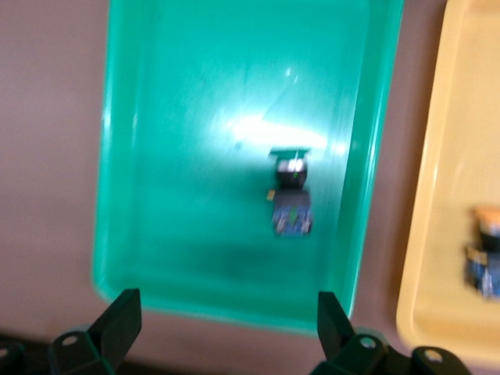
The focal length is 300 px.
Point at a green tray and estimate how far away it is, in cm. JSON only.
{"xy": [180, 93], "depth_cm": 29.3}
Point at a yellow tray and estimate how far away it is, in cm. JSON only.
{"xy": [452, 155], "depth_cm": 28.0}
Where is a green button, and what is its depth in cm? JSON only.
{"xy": [291, 195], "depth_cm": 26.6}
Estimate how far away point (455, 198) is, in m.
0.285
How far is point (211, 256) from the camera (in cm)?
30.8
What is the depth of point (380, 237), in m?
0.293
